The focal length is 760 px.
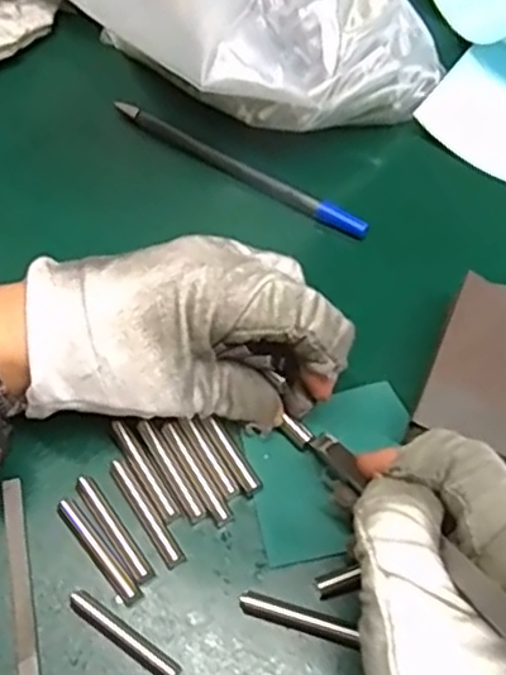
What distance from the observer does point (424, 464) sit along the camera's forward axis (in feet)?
0.772

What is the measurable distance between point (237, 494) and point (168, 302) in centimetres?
8.3

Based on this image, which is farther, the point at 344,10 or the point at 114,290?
the point at 344,10

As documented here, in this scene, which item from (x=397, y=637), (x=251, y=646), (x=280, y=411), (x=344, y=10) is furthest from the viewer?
(x=344, y=10)

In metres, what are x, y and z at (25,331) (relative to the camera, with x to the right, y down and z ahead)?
(-0.080, -0.001, 0.271)

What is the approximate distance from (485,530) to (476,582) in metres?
0.015

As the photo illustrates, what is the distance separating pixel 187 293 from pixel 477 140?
0.649 feet

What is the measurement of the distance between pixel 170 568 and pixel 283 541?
0.148 ft

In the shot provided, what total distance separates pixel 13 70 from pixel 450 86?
22.7cm

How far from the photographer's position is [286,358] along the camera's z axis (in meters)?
0.303

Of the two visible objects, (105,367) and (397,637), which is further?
(105,367)

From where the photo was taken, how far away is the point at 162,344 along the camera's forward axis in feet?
0.889

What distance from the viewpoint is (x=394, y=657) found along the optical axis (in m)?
0.200

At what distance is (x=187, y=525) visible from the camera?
29.2cm

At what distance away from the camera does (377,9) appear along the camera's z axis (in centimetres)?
36.9

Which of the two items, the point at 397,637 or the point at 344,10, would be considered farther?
the point at 344,10

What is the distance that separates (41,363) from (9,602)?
0.302 feet

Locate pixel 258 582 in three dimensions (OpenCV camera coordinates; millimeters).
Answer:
(2, 93, 280)

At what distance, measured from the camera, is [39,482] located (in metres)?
0.302

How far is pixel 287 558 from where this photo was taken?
28.4 cm

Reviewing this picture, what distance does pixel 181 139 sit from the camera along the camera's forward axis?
406 millimetres

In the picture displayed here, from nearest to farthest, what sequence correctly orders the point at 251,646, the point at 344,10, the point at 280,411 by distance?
1. the point at 251,646
2. the point at 280,411
3. the point at 344,10

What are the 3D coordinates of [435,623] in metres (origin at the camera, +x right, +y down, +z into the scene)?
(0.050, 0.078, 0.200)
